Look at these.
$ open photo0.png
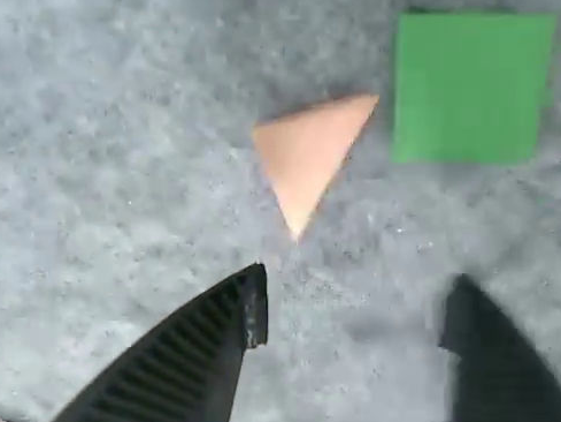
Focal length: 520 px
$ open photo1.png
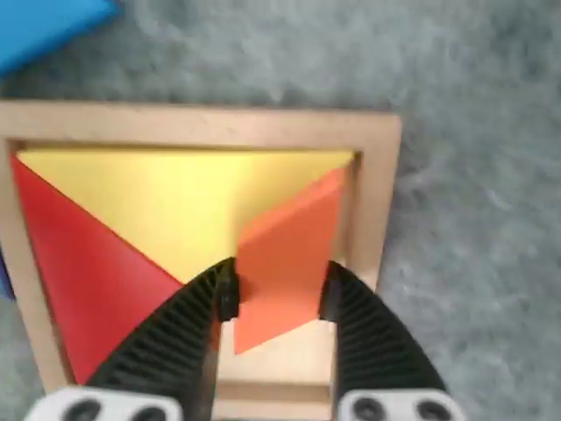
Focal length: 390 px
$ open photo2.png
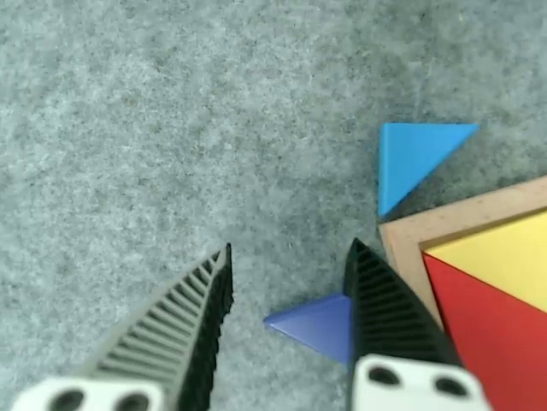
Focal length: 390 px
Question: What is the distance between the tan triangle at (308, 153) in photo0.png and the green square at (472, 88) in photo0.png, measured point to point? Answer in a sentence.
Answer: The real-world distance between the tan triangle at (308, 153) in photo0.png and the green square at (472, 88) in photo0.png is approximately 4.6 cm.

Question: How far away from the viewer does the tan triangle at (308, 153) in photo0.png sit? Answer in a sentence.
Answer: The tan triangle at (308, 153) in photo0.png lies at roughly 14.3 cm from the camera.

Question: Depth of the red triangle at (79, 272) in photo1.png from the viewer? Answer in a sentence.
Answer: Relative to the camera, the red triangle at (79, 272) in photo1.png sits at a depth of 13.5 cm.

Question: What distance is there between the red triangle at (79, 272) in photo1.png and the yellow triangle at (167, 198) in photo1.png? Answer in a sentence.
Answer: The actual distance between the red triangle at (79, 272) in photo1.png and the yellow triangle at (167, 198) in photo1.png is close to 4.3 cm.

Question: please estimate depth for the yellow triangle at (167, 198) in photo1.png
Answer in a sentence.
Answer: From the lens, the yellow triangle at (167, 198) in photo1.png is about 12.4 cm away.

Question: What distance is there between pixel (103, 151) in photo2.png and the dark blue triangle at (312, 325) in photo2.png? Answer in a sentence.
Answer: The distance from pixel (103, 151) in photo2.png to the dark blue triangle at (312, 325) in photo2.png is 11.2 cm.

